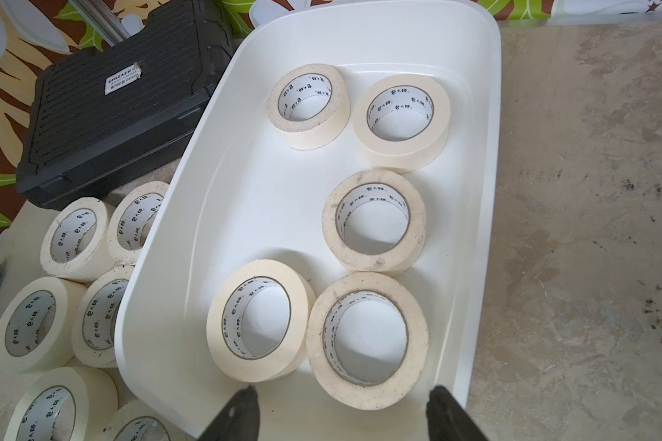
What is the current distance between the fingertips and the storage box @ x=227, y=190? In mm, please. 360
